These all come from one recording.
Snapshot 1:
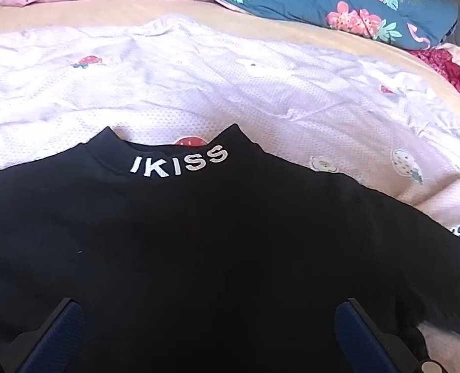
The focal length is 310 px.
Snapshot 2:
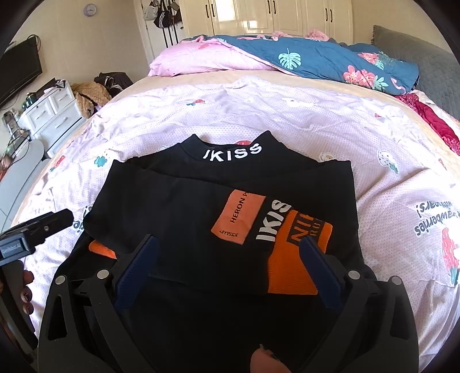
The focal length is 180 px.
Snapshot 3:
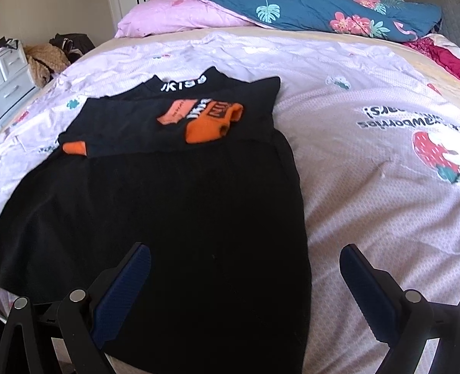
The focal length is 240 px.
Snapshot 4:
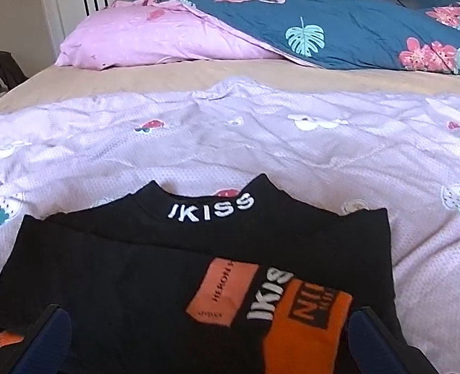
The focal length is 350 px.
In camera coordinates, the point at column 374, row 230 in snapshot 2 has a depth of 16.7 centimetres.
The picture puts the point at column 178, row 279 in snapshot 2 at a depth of 15.5 centimetres.
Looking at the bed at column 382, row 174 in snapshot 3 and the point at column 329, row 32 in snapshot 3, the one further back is the point at column 329, row 32 in snapshot 3.
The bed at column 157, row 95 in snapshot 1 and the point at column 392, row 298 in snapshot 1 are 34.2 centimetres apart.
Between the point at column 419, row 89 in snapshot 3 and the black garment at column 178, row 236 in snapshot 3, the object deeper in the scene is the point at column 419, row 89 in snapshot 3.
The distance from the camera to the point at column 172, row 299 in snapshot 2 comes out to 14.2 centimetres.
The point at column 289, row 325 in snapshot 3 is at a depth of 13.6 centimetres.
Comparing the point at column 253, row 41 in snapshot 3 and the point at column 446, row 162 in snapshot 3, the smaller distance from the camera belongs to the point at column 446, row 162 in snapshot 3.
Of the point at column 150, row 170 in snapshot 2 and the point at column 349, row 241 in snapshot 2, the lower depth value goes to the point at column 349, row 241 in snapshot 2.
